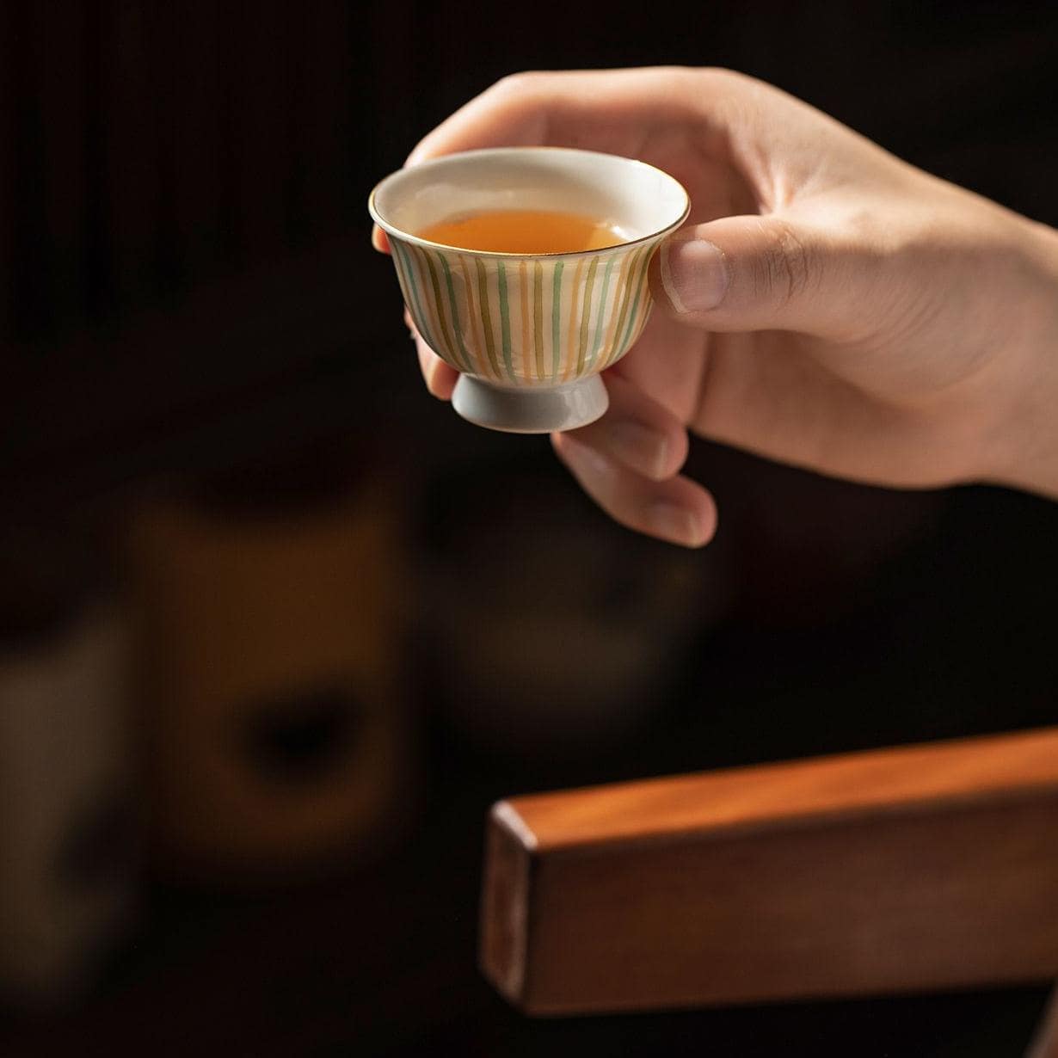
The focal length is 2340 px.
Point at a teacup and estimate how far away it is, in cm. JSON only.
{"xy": [527, 297], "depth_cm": 43.8}
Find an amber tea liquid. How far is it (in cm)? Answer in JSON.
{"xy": [524, 233], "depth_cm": 47.5}
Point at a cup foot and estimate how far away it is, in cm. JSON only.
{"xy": [530, 405], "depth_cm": 47.6}
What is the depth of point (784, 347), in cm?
61.4
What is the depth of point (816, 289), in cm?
47.5
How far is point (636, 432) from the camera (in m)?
0.573
